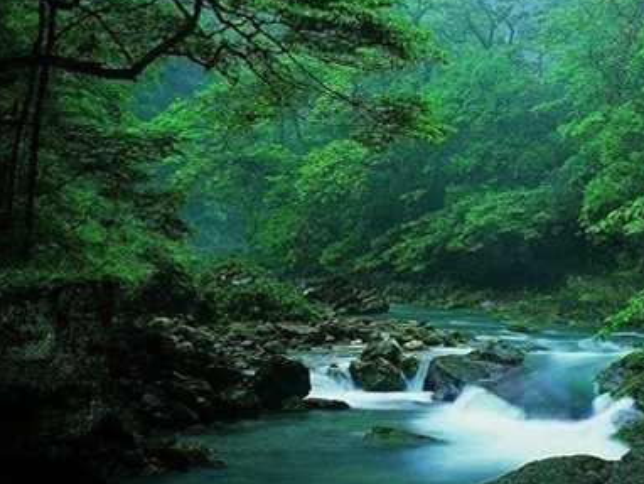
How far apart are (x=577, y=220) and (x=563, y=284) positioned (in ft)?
6.86

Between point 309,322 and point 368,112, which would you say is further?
point 309,322

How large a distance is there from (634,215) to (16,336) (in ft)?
18.9

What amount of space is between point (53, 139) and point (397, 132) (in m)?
4.65

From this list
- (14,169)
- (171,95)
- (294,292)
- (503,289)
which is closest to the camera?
(14,169)

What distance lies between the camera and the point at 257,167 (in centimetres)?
3409

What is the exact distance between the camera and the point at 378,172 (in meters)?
31.0

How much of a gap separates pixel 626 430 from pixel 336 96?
566cm

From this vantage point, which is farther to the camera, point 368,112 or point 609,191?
point 609,191

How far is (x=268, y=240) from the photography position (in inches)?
1299

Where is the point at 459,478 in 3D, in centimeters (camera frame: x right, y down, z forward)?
(160, 275, 915)

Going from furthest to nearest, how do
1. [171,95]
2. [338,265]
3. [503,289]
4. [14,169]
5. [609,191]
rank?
[171,95] → [338,265] → [503,289] → [609,191] → [14,169]

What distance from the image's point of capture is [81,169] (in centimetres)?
1091

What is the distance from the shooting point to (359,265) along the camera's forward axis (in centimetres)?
2979

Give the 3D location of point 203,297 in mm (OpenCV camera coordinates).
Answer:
(-2645, 1249, 18128)

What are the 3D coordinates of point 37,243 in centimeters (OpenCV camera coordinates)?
(-357, 2, 1039)

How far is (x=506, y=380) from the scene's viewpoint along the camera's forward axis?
1282cm

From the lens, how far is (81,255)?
10589 millimetres

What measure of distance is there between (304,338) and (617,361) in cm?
711

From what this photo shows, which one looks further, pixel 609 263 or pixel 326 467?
pixel 609 263

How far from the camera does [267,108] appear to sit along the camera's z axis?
1211 cm

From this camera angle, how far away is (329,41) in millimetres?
10159

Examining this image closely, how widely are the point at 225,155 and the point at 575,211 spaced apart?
1496 centimetres
